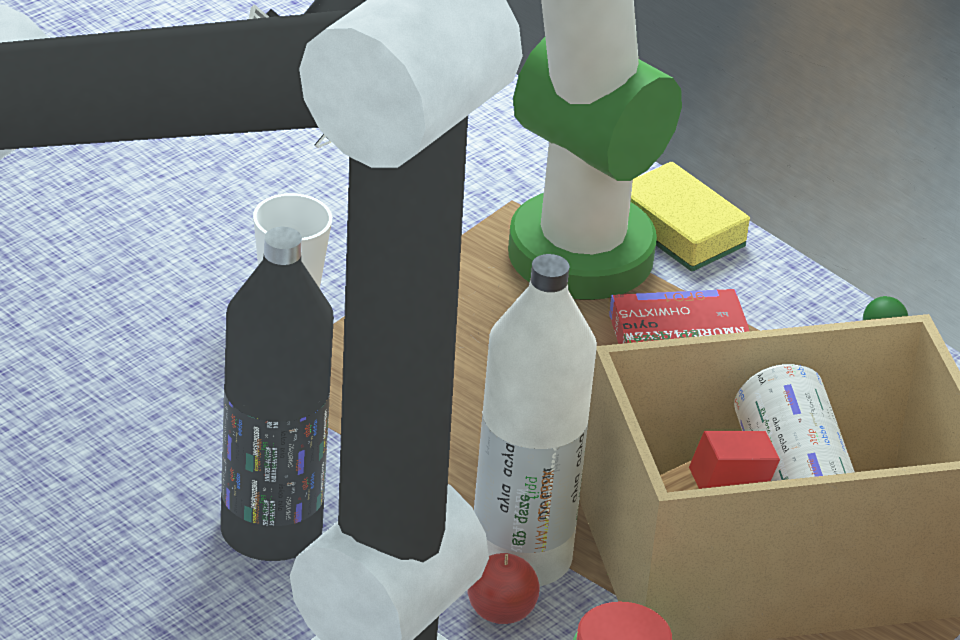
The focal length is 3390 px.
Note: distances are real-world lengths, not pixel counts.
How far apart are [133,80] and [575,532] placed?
0.680 m

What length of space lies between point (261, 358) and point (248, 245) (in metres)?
0.493

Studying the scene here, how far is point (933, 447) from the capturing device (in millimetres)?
2929

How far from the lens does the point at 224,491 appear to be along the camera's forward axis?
287.0cm

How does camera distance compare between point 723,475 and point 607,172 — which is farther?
point 607,172

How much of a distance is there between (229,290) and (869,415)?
24.30 inches

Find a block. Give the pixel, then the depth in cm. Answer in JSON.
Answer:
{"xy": [733, 459], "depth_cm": 278.1}

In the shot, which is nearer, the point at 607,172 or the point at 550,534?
the point at 550,534

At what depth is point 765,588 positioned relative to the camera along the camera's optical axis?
2.810m

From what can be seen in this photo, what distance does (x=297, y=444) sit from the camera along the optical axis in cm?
280.9

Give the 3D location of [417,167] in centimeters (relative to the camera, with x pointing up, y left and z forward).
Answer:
(10.7, 4.4, 238.2)

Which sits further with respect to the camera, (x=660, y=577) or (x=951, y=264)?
(x=951, y=264)

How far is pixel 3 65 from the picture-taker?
2.545 m

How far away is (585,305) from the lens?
125.61 inches

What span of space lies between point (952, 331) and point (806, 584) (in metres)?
1.531

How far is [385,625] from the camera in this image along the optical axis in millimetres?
2607

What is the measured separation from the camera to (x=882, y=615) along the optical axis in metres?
2.863

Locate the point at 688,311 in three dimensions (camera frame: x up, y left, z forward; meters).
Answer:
(0.008, -0.194, 3.153)
